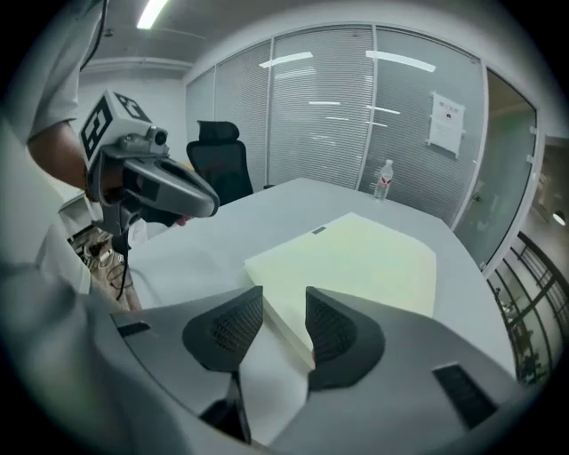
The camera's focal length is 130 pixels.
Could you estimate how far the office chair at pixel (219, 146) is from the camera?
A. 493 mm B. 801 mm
B

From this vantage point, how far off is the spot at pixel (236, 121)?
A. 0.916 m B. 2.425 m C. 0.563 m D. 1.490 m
D

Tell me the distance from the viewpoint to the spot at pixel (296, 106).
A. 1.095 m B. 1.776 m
A

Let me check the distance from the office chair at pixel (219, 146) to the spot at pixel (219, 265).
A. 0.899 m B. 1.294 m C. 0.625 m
A

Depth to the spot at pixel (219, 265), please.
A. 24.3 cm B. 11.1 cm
A

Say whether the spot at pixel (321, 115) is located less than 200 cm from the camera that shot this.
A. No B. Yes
B

